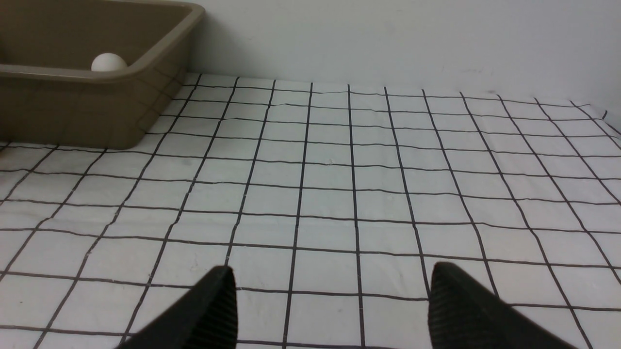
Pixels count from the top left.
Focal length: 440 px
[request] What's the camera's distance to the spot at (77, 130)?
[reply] Roughly 417 mm.
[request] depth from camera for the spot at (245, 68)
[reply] Roughly 581 mm.
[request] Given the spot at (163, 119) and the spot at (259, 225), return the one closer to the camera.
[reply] The spot at (259, 225).
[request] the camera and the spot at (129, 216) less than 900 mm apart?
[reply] Yes.
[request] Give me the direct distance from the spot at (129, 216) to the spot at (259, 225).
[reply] Roughly 104 mm.
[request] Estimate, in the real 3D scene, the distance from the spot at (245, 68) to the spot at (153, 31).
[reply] Roughly 118 mm.
